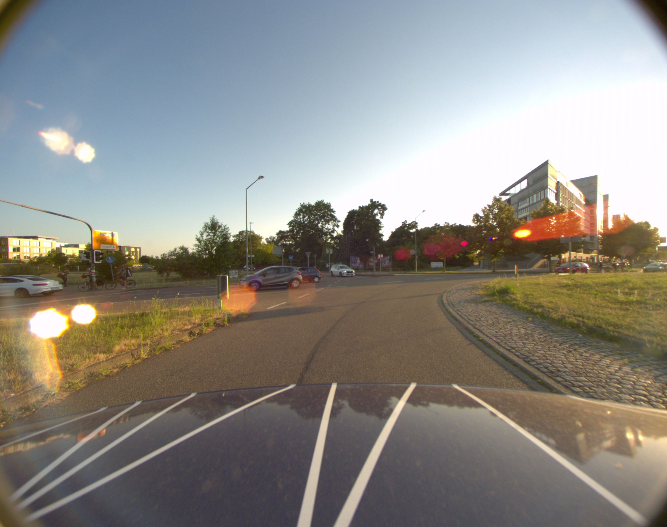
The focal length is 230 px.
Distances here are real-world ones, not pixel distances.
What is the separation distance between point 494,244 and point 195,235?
45.1m

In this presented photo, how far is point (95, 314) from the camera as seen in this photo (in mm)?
8724

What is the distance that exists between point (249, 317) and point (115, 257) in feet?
86.7

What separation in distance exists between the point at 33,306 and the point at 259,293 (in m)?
10.4

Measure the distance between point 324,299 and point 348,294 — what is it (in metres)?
1.83

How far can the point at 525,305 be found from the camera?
719 cm

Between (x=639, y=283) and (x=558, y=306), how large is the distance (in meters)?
8.57

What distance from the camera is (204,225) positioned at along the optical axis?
29.0 m

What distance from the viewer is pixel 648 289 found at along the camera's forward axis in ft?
30.4

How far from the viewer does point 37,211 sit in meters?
14.6

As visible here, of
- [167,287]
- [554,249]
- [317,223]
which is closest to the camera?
[167,287]

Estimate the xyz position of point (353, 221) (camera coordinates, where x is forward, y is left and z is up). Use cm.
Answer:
(5616, -454, 1061)

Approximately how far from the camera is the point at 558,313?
6.08 m

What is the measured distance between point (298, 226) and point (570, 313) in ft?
212

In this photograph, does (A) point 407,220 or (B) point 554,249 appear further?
(A) point 407,220

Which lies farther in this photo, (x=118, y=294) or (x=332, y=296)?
(x=118, y=294)

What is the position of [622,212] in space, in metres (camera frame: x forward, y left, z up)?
(57.53, -70.77, 13.14)

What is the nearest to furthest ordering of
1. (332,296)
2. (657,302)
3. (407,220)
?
(657,302) < (332,296) < (407,220)

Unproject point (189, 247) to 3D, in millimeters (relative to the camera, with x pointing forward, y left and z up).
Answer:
(27620, 17138, 2166)

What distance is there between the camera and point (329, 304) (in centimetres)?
971

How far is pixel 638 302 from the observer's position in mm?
6934

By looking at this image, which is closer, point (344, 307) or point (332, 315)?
point (332, 315)

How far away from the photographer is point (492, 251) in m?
39.7
